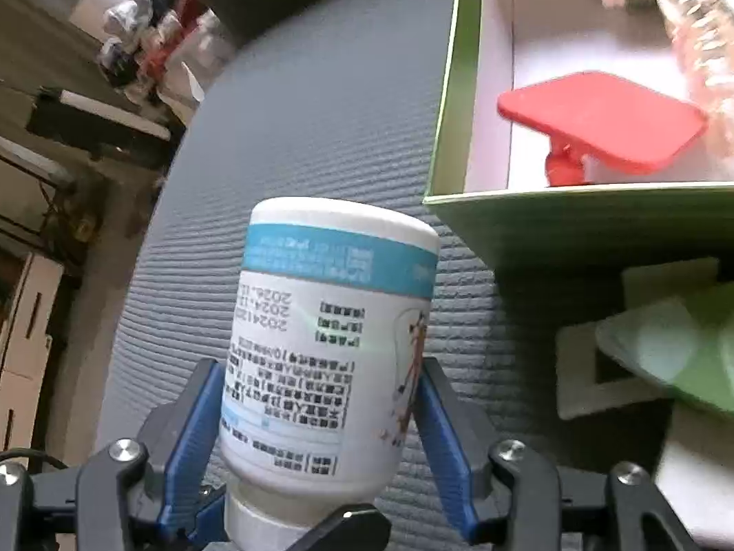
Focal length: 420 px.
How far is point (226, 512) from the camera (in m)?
0.104
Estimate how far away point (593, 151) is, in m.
0.107
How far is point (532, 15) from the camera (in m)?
0.207
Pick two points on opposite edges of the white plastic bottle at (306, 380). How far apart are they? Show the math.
Real size ≈ 4.7 cm
Opposite edges: (225, 367), (414, 398)
Apparent size = √((414 − 225)² + (398 − 367)²) = 192 px
